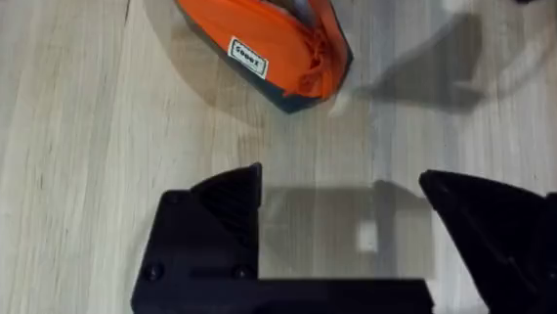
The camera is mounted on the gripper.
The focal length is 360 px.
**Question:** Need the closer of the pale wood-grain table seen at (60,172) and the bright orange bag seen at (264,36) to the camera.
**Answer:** bright orange bag

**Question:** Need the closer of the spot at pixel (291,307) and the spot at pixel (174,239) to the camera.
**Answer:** spot at pixel (291,307)

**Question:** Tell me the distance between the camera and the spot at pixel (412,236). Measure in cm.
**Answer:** 29.9

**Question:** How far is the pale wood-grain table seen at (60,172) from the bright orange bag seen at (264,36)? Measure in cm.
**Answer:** 21.5

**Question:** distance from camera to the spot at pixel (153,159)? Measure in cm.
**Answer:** 31.0

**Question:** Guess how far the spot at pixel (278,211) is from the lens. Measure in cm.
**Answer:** 30.2

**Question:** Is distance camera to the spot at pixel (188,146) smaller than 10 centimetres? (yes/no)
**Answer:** no

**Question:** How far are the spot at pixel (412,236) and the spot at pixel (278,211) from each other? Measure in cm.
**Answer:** 11.2

